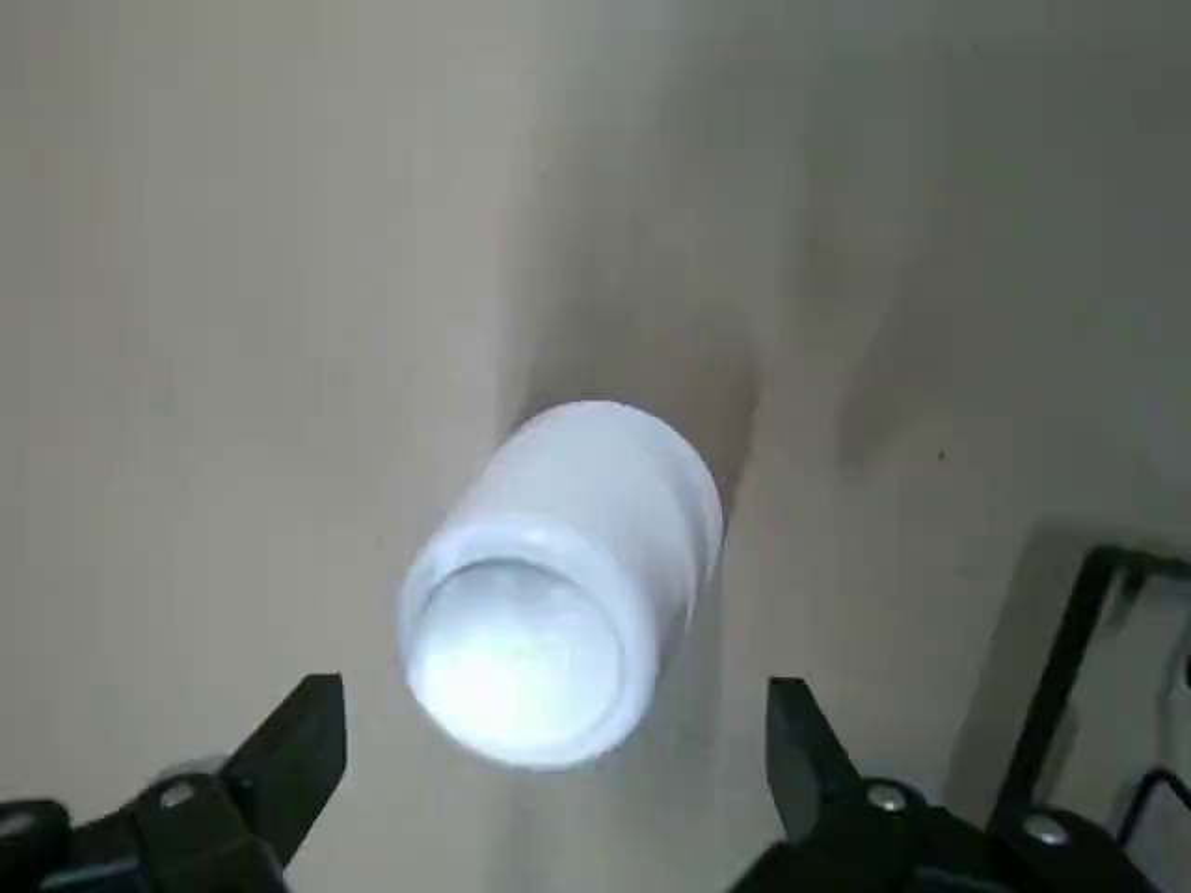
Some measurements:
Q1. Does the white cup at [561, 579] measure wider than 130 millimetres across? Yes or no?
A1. no

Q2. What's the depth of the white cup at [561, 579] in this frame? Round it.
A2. around 14 centimetres

